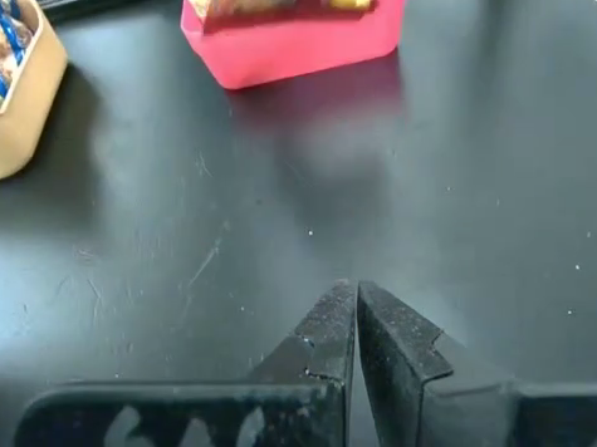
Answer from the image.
Estimate, in the real 3D scene, the distance from the spot at x=88, y=196 to the spot at x=375, y=155. No need to be exact. Tell me briefly.
I get 24 centimeters.
Can you estimate how far the spot at x=334, y=124 is from the spot at x=68, y=16? No need to be exact. Tell me briefly.
I get 40 centimeters.
Is it the spot at x=68, y=16 or the spot at x=334, y=124 that's farther from the camera? Tell me briefly.
the spot at x=68, y=16
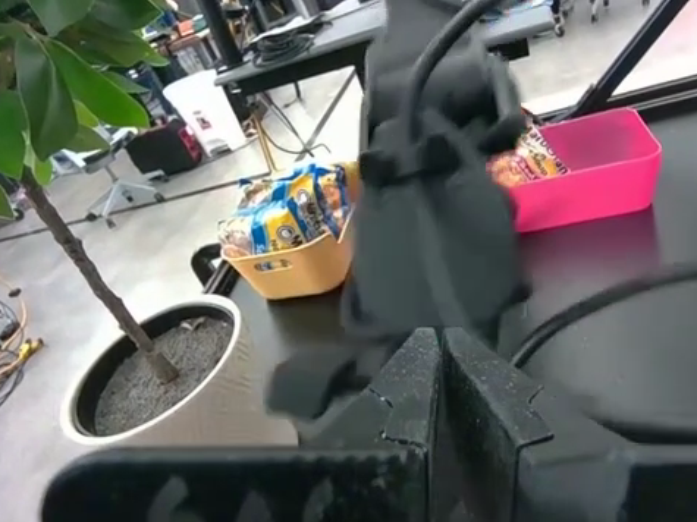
Estimate, in the real 3D scene, the distance from the spot at x=66, y=98 to the spot at x=2, y=280. No need to be exact. Tell me briefly.
I get 417 centimeters.
Can you estimate how far the spot at x=219, y=113 is from the spot at x=116, y=251? No need to be exact. Tell me briefly.
I get 137 centimeters.
Is it the spot at x=66, y=98 or the spot at x=116, y=251 that's farther from the camera? Tell me briefly.
the spot at x=116, y=251
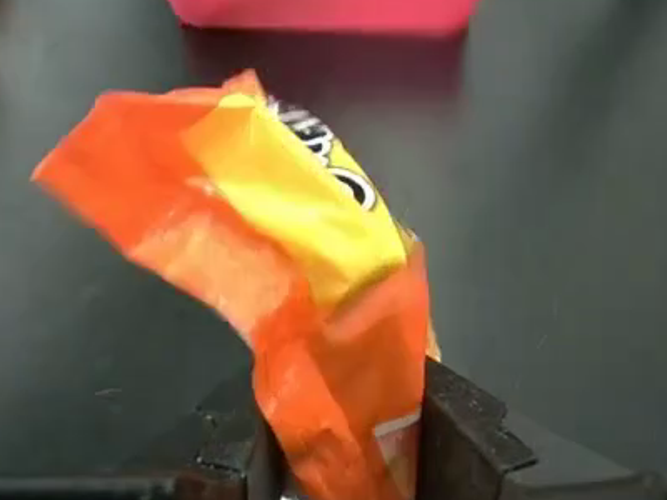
Estimate, in the real 3D scene, the distance from the spot at x=519, y=47 to the spot at x=351, y=430. No need to be exact. Tell me briefly.
I get 28 centimeters.
Can you estimate how far the spot at x=217, y=177 is from the spot at x=424, y=169? No need to be exact. Tell me briefly.
I get 20 centimeters.
Is it the spot at x=37, y=204 or the spot at x=217, y=177 that's farther from the camera? Tell me briefly.
the spot at x=37, y=204
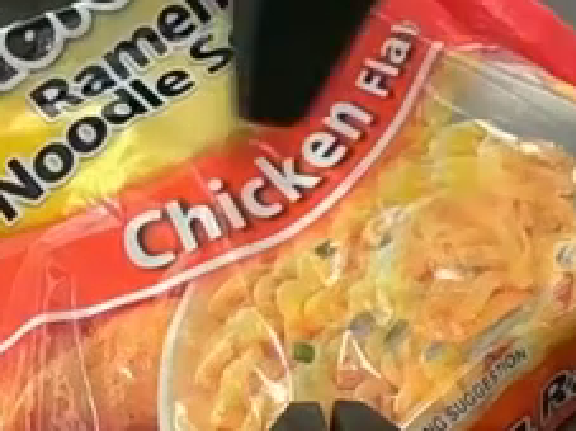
Estimate, in the real 3D scene, the distance from the spot at x=293, y=429 to the spot at x=407, y=128. No need to be exact. Tell me briefly.
I get 6 centimeters.
Can you estimate how far the spot at x=148, y=204 is from the spot at x=21, y=199? No need to be exact. Tell me briefly.
I get 2 centimeters.
Is it the spot at x=148, y=204 or the spot at x=293, y=429 that's farther from the camera? Tell me briefly.
the spot at x=148, y=204
